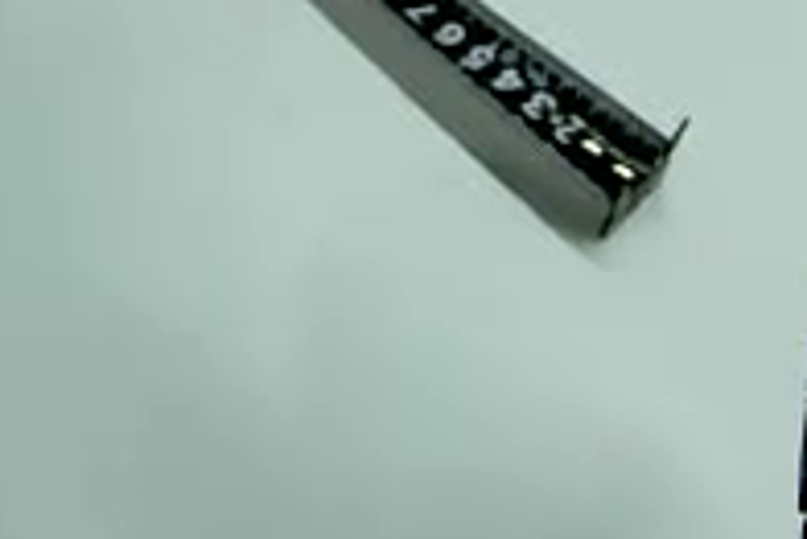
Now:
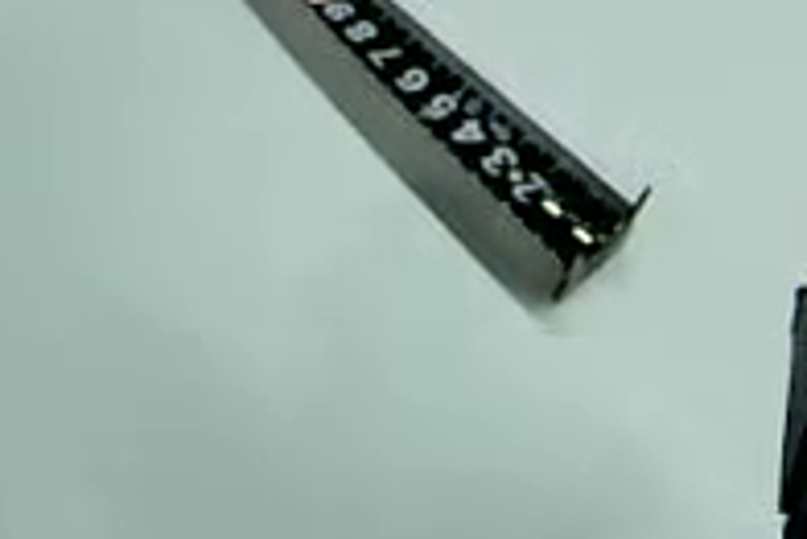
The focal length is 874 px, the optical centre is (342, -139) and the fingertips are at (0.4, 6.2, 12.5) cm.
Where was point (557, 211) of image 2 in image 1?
[598, 149]
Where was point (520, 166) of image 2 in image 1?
[560, 110]
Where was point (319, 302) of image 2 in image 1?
[324, 290]
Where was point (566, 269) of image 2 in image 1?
[612, 202]
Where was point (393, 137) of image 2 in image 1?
[433, 88]
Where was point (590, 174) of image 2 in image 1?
[628, 113]
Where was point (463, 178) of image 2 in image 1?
[505, 122]
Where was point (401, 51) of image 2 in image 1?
[436, 8]
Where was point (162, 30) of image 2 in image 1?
[178, 7]
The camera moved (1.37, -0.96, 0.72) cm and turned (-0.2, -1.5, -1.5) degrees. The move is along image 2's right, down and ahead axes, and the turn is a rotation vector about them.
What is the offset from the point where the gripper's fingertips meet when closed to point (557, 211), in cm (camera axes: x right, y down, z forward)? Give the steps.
In image 1: (598, 149)
Lens distortion: large, but it has little effect on this depth
Without the rotation = (598, 149) rotated by (0.2, 1.5, 1.5) degrees = (615, 155)
Disparity in x = 615 − 557 = 58 px
Pixels from centre = 615 − 342 = 273 px
Depth = (focal length × move right − pixels from centre × move ahead) / disparity = (874 × 1.37 − 273 × 0.72) / 58 = (1197.38 − 196.56) / 58 = 1000.82 / 58 = 17.3 cm
Right of the camera ≈ 4.6 cm
Down from the camera ≈ 7.5 cm
From the fingertips = (right, down, depth) − fingertips = (4.6, 7.5, 17.3) − (0.4, 6.2, 12.5) = (4.2, 1.3, 4.8) cm
Would closing now pinch that exact spot? no
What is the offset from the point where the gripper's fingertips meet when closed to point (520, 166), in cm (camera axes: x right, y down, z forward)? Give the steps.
In image 1: (560, 110)
Lens distortion: large, but it has little effect on this depth
Without the rotation = (560, 110) rotated by (0.2, 1.5, 1.5) degrees = (578, 114)
Disparity in x = 578 − 520 = 58 px
Pixels from centre = 578 − 342 = 236 px
Depth = (focal length × move right − pixels from centre × move ahead) / disparity = (874 × 1.37 − 236 × 0.72) / 58 = (1197.38 − 169.92) / 58 = 1027.46 / 58 = 17.7 cm
Right of the camera ≈ 3.8 cm
Down from the camera ≈ 6.6 cm
From the fingertips = (right, down, depth) − fingertips = (3.8, 6.6, 17.7) − (0.4, 6.2, 12.5) = (3.4, 0.4, 5.2) cm
Would closing now pinch that exact spot? no
